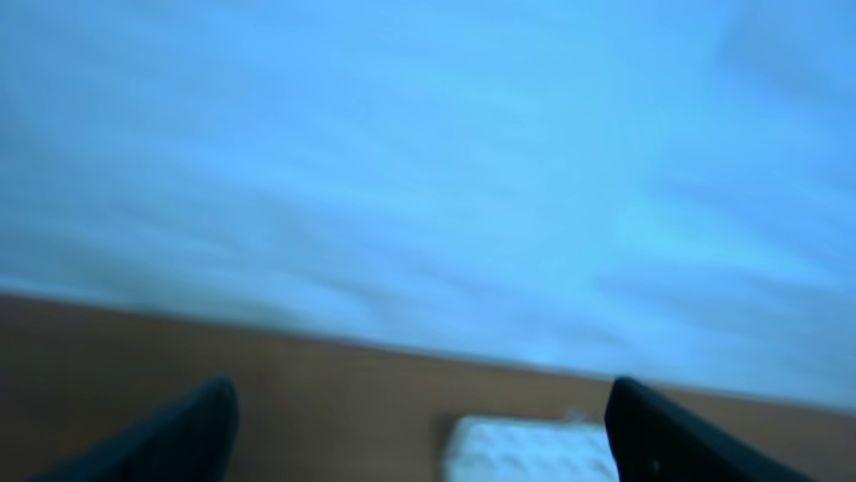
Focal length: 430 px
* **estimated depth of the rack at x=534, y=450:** 411 mm
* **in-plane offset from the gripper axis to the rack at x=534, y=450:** 103 mm to the right / 285 mm down
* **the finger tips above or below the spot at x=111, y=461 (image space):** above
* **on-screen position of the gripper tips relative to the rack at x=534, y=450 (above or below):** above
